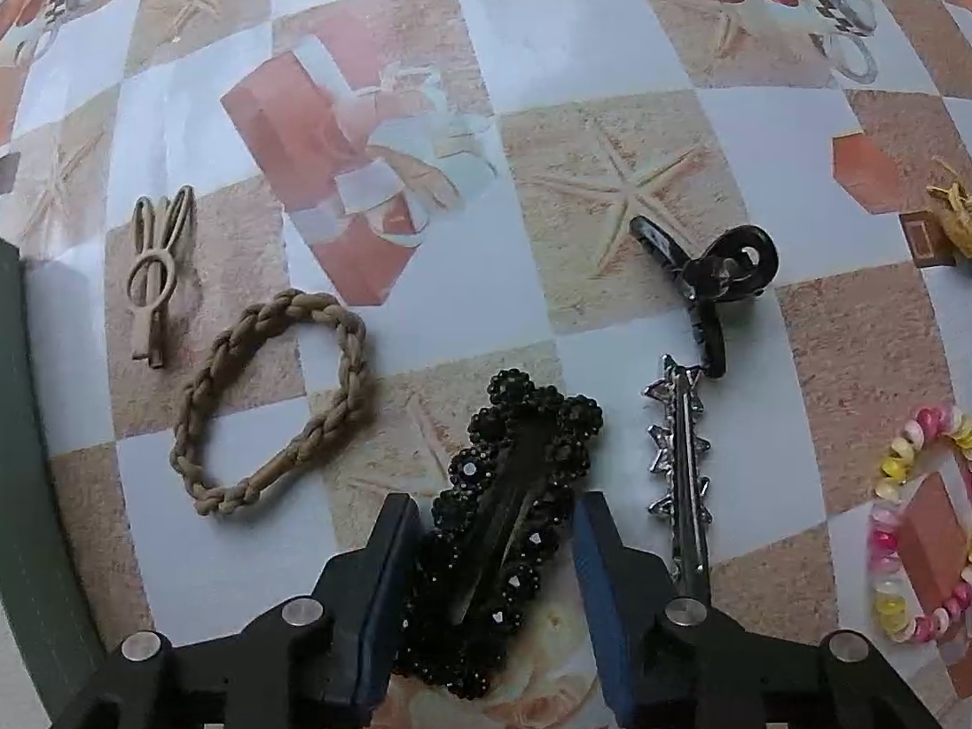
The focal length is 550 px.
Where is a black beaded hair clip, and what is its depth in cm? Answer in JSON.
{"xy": [501, 515], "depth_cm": 12.2}
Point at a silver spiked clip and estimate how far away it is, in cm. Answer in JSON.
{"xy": [678, 448], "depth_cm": 12.7}
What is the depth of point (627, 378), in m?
0.134
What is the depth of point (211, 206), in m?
0.140
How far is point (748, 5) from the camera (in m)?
0.155
